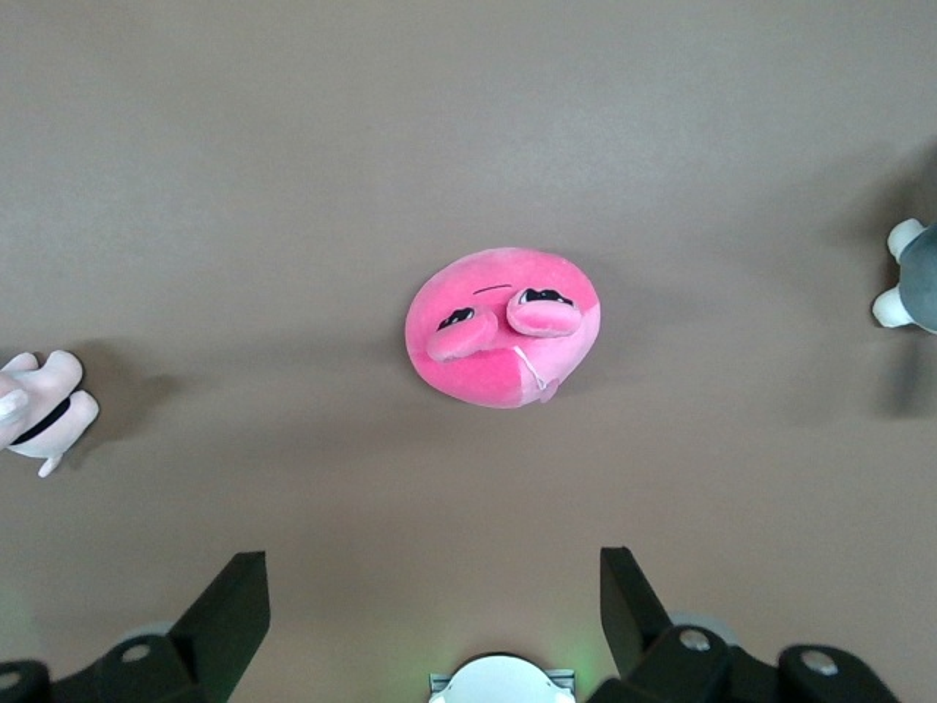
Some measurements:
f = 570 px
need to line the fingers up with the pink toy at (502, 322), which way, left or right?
right

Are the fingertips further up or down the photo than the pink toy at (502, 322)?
down

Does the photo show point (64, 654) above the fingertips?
no

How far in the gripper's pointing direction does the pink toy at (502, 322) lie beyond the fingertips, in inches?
12.6

